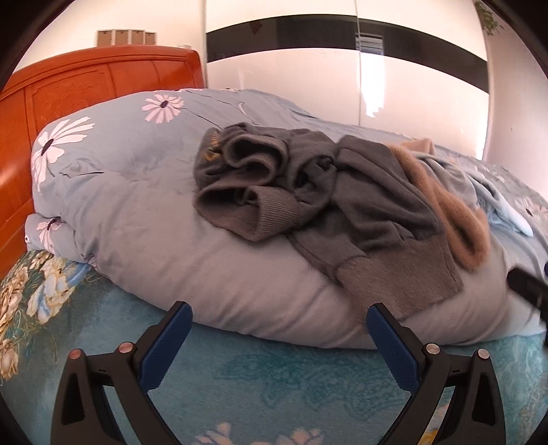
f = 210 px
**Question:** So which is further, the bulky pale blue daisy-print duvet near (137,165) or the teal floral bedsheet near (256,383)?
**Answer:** the bulky pale blue daisy-print duvet

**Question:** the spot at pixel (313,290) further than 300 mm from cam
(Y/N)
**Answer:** N

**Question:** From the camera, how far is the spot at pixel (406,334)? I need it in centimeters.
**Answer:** 7.0 cm

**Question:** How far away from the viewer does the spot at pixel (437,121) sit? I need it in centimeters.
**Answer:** 110.8 cm

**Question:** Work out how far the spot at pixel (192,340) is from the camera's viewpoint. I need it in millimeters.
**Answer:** 150 mm

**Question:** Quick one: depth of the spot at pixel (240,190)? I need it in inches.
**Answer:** 9.2 in

